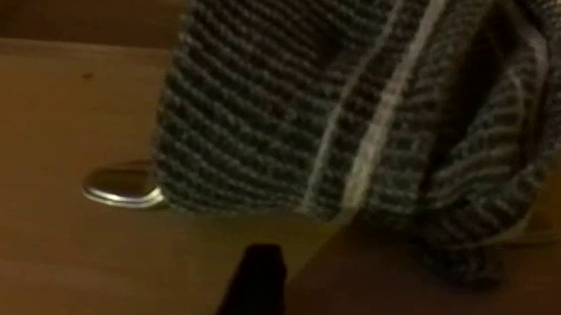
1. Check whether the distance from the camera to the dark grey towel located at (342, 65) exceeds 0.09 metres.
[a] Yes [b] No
a
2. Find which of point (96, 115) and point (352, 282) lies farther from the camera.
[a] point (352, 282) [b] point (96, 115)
b
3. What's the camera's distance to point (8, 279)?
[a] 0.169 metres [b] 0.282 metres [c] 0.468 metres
a
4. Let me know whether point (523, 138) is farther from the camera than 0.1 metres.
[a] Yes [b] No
a
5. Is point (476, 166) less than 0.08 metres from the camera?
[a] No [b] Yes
a
